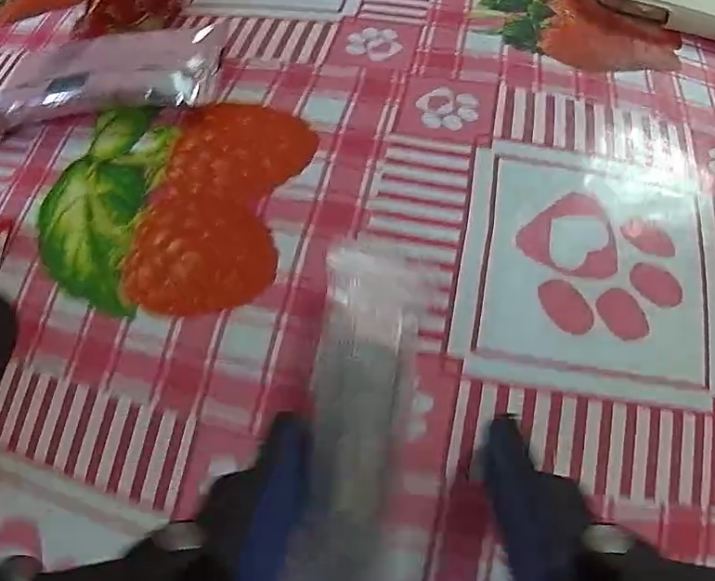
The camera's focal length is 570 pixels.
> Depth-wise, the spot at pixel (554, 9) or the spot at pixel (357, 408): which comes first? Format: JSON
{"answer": "spot at pixel (357, 408)"}
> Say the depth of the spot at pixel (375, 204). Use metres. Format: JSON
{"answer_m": 0.152}
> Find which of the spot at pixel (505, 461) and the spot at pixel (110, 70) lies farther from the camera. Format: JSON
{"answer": "spot at pixel (110, 70)"}
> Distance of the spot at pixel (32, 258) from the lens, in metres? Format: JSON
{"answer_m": 0.152}
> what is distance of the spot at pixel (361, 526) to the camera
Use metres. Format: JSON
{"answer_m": 0.115}
